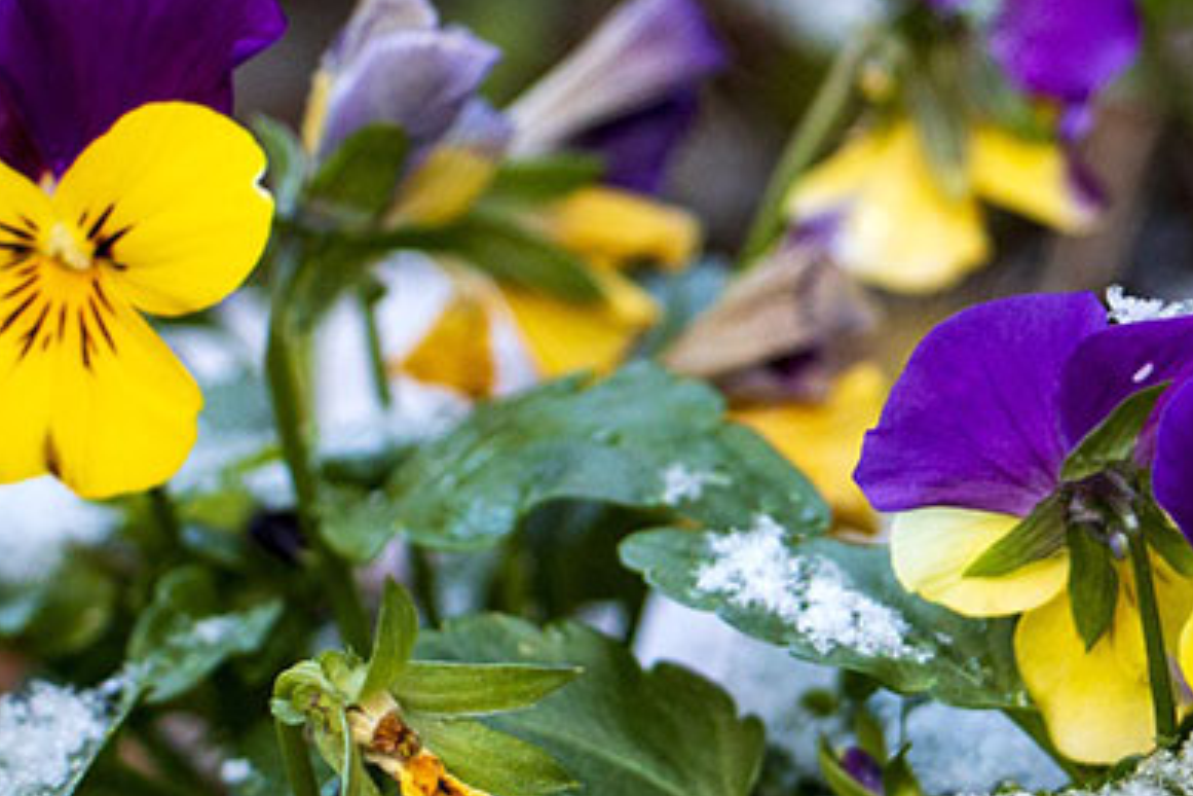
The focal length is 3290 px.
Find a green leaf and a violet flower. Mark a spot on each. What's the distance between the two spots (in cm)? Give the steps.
Green leaf: pixel (596, 461), depth ≈ 20.6 cm
Violet flower: pixel (1015, 461), depth ≈ 18.8 cm
Offset across the image ≈ 2.4 cm
Depth offset = 20.6 - 18.8 = 1.8 cm
Distance = √(offset across the image² + depth offset²) = √(2.4² + 1.8²) = 3.0 cm
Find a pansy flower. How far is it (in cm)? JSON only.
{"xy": [69, 211], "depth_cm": 18.9}
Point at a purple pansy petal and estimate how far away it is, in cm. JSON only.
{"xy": [121, 29], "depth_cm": 19.0}
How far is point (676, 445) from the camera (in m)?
0.207
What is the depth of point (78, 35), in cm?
19.0
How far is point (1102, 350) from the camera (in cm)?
18.2
